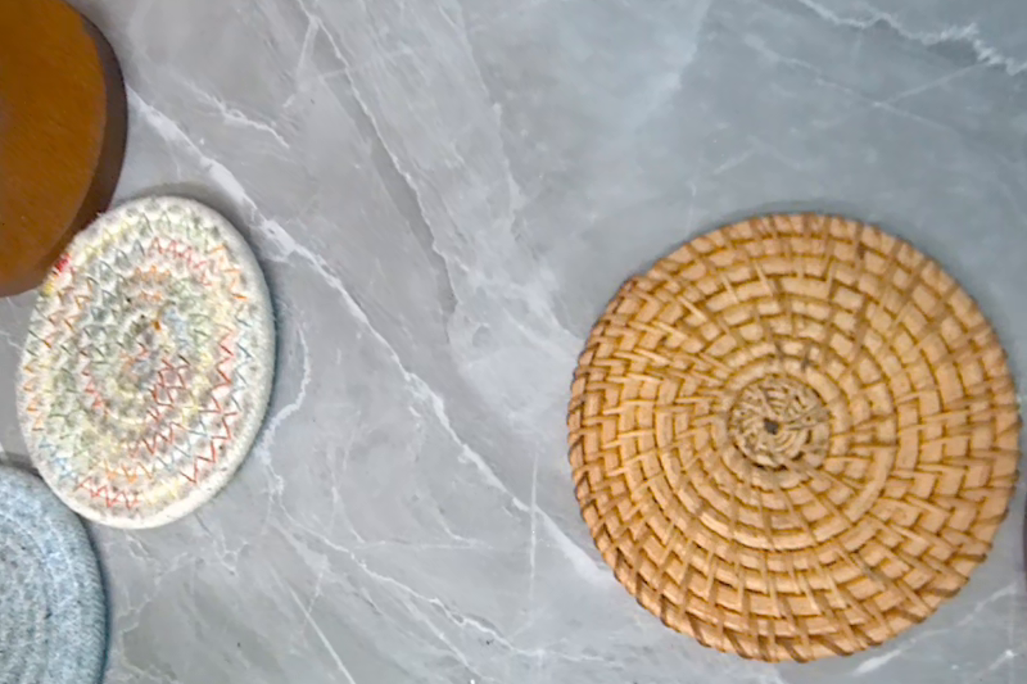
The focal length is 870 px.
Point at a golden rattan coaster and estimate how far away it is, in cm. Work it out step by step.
Pixel: (791, 420)
Edges: (696, 240), (893, 634)
Span in pixels = sqrt((893 - 696)**2 + (634 - 240)**2) = 441 px
True span ~ 10.5 cm
Distance from the camera = focal length * true span / span in pixels = 870 * 10.5 / 441 = 20.7 cm
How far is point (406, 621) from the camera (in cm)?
25.7
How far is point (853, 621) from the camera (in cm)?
21.1
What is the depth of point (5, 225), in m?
0.32
